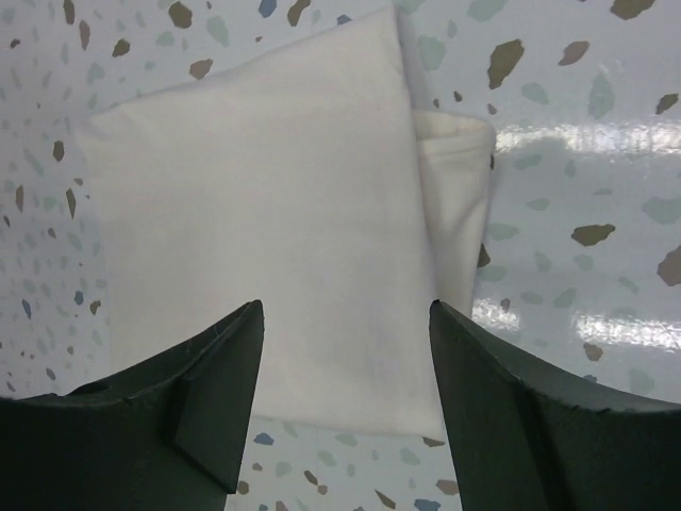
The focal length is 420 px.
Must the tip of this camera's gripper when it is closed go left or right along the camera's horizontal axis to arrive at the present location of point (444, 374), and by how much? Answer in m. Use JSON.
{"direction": "right", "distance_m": 0.031}

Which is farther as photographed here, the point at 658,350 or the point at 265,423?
the point at 265,423

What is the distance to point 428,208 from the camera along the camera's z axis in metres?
0.242

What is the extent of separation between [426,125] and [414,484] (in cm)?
24.0

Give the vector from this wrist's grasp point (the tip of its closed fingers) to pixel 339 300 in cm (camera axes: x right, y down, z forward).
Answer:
(-0.4, 0.6, 11.2)

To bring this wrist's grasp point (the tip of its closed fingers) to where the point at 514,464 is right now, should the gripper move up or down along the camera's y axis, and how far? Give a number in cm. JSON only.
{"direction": "down", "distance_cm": 1.8}

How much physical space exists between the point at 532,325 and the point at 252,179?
0.645 ft

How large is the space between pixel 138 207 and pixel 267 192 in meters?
0.134

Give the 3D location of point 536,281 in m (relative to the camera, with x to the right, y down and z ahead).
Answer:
(0.104, 0.011, 0.231)

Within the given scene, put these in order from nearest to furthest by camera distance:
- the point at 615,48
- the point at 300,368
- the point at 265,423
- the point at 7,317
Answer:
1. the point at 615,48
2. the point at 300,368
3. the point at 265,423
4. the point at 7,317

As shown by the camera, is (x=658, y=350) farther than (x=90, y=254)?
No

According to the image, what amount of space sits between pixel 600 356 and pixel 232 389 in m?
0.205

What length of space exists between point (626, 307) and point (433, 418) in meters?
0.118

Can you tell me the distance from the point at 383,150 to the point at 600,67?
0.112m

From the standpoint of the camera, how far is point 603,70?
19.9 cm

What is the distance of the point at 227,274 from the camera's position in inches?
11.81

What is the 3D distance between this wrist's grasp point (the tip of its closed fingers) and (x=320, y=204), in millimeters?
113

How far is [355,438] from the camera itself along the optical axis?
0.301 meters

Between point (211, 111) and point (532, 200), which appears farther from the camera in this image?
point (211, 111)

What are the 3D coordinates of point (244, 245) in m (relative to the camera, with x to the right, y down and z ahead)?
(-0.072, -0.012, 0.288)

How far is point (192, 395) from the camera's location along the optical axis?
0.271 ft

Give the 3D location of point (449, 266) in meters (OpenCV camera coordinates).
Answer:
(0.059, 0.003, 0.246)

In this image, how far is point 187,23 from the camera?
0.282 meters

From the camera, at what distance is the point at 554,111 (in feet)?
0.690

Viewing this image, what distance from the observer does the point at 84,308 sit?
39.2cm

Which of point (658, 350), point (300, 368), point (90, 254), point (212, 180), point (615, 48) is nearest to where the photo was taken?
point (615, 48)

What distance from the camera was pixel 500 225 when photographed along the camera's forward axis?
0.232 m
